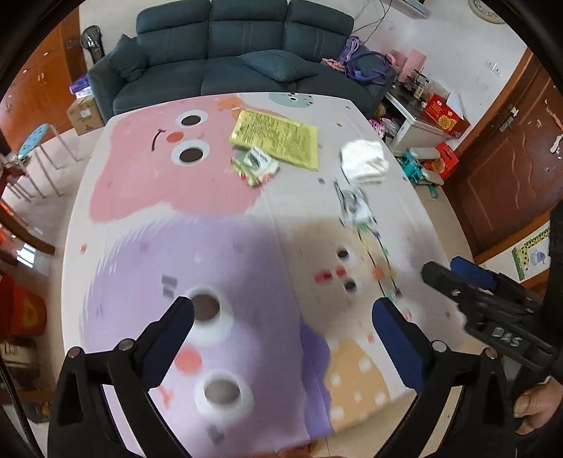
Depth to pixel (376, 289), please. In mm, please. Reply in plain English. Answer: Pixel (376, 289) appears at a camera distance of 268 mm.
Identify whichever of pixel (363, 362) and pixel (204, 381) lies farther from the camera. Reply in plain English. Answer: When pixel (363, 362) and pixel (204, 381) are compared by camera distance, the farther is pixel (363, 362).
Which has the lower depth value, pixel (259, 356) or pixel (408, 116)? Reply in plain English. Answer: In this photo, of pixel (259, 356) and pixel (408, 116), the one closer to the camera is pixel (259, 356).
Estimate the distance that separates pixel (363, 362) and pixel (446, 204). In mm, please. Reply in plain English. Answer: The distance of pixel (363, 362) from pixel (446, 204) is about 1811 mm.
